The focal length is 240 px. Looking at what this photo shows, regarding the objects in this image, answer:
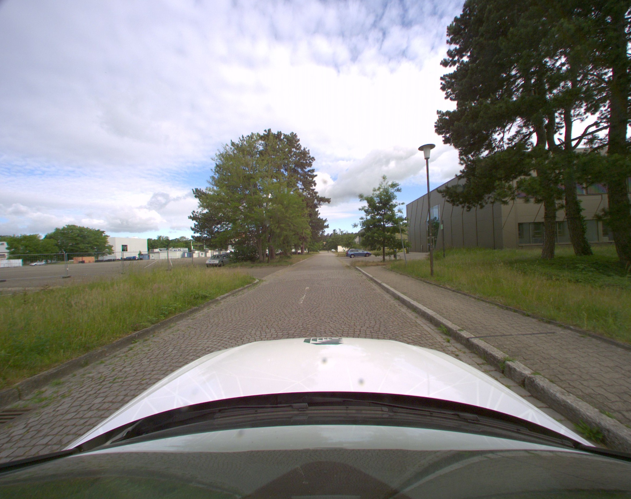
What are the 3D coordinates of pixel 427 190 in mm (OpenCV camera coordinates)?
(4417, -2345, 9672)

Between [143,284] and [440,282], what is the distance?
10393 mm

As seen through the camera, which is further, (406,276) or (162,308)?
(406,276)

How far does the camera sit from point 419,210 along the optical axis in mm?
43471

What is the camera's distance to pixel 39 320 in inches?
183

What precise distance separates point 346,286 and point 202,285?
5.58 metres

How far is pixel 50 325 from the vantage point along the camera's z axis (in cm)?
434

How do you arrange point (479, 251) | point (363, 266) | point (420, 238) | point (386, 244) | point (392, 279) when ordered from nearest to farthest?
point (392, 279) → point (363, 266) → point (386, 244) → point (479, 251) → point (420, 238)

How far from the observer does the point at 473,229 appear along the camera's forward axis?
27.6 meters

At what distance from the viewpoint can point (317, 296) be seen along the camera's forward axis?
7.60 m

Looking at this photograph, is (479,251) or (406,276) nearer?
(406,276)

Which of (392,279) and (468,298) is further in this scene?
(392,279)

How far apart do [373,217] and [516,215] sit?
14.6m

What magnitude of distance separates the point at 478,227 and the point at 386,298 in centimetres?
2530

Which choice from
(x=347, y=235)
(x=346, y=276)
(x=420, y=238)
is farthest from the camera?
(x=347, y=235)

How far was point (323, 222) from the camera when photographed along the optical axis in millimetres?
58663

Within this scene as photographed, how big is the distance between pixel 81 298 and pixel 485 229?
102 feet

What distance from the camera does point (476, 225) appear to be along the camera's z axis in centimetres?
2714

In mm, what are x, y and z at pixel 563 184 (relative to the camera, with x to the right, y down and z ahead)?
(9119, -2367, 8846)

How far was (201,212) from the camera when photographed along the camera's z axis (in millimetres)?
26146

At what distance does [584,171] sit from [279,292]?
10.9 metres

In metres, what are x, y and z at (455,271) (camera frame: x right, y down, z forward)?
(5.24, 0.88, 9.10)

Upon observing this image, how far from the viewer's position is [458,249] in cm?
2263
